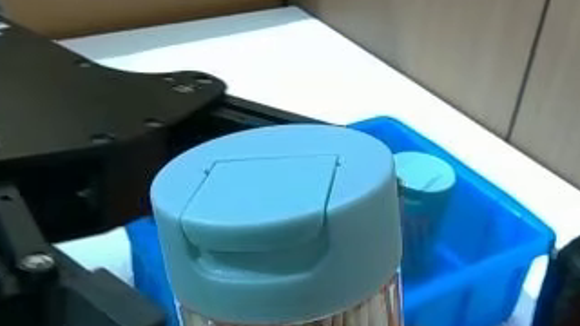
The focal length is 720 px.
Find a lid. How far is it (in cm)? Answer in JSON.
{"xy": [278, 220], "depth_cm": 11.6}
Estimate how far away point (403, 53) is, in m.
0.786
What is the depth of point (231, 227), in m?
0.116
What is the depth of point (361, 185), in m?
0.125
